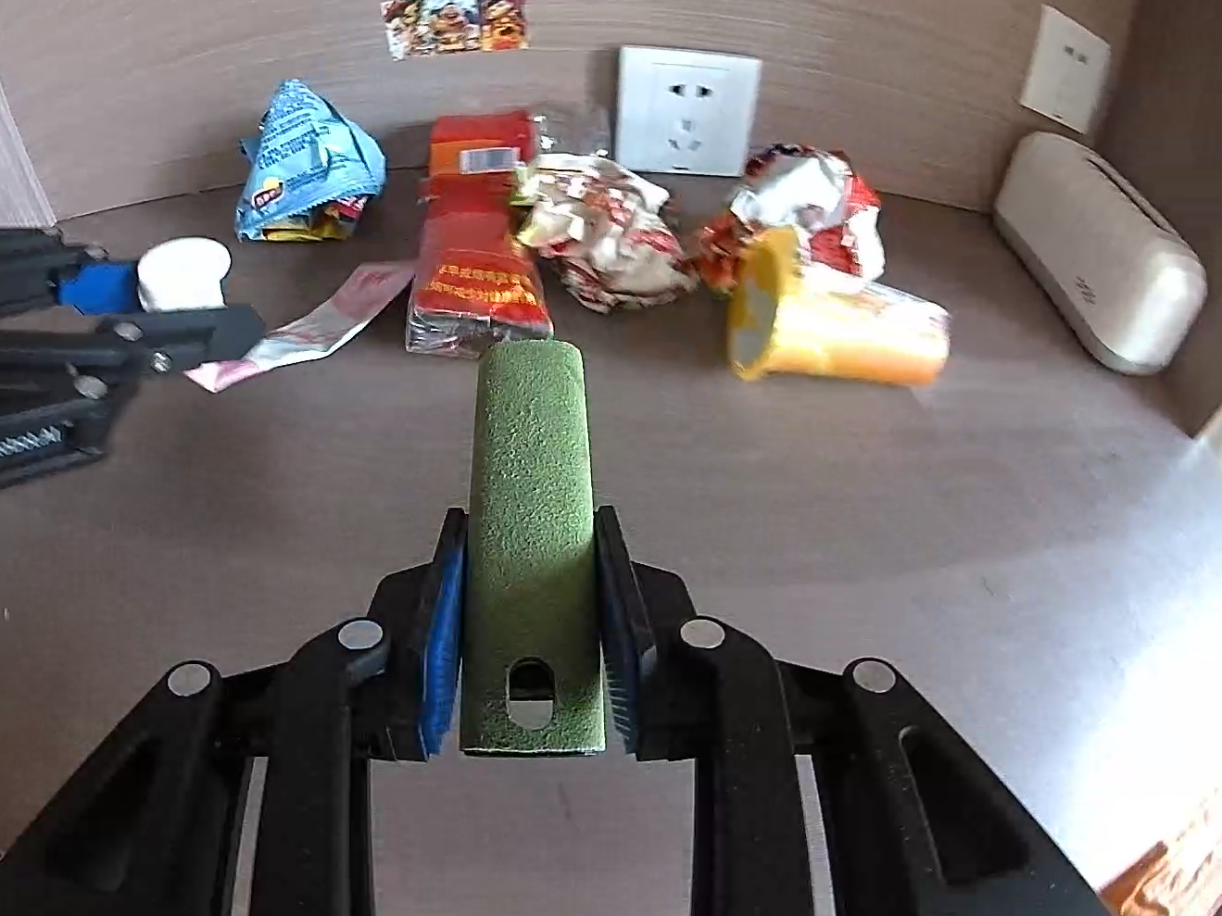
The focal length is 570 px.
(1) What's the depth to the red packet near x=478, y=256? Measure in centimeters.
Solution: around 22.9cm
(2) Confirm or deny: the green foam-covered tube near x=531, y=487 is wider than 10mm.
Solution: yes
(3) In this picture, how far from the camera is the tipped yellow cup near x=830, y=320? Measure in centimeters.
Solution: around 19.4cm
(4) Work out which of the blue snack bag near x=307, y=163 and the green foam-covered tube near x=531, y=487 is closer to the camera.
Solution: the green foam-covered tube
